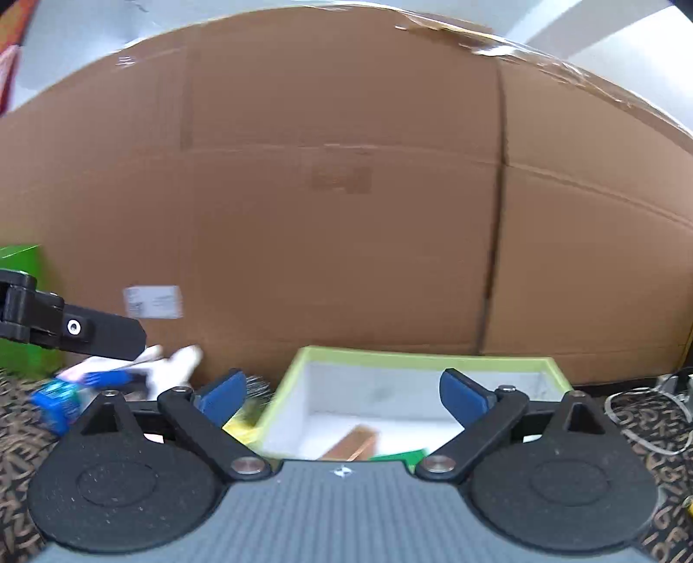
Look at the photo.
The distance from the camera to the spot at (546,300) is 33.5 cm.
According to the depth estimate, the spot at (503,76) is 25.9 cm from the camera.
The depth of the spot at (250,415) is 29.7 cm.
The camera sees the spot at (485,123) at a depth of 27.9 cm.
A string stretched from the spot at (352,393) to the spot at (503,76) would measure 38.8 cm.
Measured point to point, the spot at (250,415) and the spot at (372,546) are 29.2 cm apart.
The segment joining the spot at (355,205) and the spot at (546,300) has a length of 25.3 cm.
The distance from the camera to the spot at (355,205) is 31.2 cm.
